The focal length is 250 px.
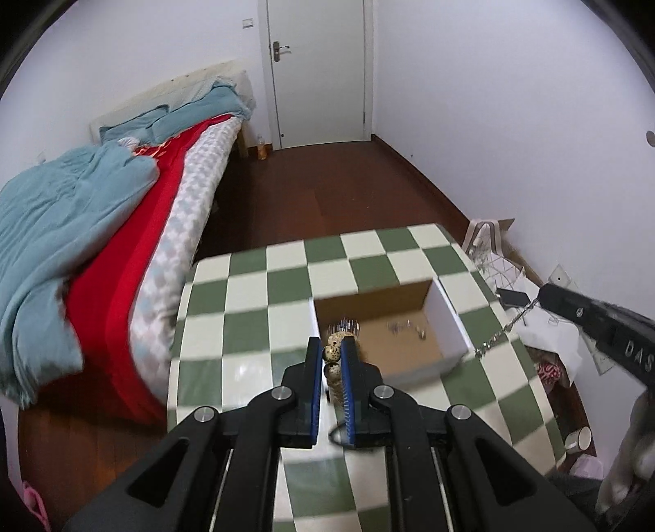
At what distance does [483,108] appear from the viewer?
79.0cm

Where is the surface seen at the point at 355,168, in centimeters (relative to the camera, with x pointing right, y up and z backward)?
(19.0, 81.8, -174.9)

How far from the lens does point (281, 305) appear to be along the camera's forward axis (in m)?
0.404

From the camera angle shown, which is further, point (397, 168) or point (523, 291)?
point (397, 168)

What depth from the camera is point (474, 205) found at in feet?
3.607

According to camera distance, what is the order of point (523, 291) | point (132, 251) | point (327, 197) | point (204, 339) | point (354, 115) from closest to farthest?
point (204, 339)
point (132, 251)
point (523, 291)
point (327, 197)
point (354, 115)

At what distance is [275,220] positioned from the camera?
4.360 ft

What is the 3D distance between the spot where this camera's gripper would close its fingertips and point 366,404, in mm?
61

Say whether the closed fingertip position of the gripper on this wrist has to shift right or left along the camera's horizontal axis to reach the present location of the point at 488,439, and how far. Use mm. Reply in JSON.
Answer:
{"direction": "right", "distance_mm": 42}

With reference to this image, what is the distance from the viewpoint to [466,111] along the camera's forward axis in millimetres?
910

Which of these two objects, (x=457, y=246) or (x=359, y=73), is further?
(x=359, y=73)

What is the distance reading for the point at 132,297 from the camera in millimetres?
368

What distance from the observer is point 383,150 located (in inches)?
79.85

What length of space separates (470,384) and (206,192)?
34.48 inches

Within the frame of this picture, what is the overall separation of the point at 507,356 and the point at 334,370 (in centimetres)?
35.6

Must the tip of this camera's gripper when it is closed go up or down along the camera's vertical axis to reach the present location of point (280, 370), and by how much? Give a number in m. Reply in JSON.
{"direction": "down", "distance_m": 0.094}

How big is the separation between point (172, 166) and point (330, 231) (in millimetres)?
808

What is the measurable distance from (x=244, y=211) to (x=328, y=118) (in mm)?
1296

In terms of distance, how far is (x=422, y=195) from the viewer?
1.490 meters

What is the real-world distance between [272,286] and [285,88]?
2052 millimetres

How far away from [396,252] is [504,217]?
0.803 metres

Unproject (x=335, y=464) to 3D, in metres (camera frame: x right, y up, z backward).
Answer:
(0.007, -0.226, -0.243)

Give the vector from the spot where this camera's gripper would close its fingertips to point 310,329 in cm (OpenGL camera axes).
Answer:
(-2.8, -4.3, -24.4)

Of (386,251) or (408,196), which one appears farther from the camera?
(408,196)

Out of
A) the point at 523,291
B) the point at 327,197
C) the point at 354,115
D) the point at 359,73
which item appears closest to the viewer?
the point at 523,291

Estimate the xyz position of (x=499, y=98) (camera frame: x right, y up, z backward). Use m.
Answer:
(0.723, 0.767, -0.674)

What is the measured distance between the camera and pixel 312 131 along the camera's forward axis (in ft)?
6.690
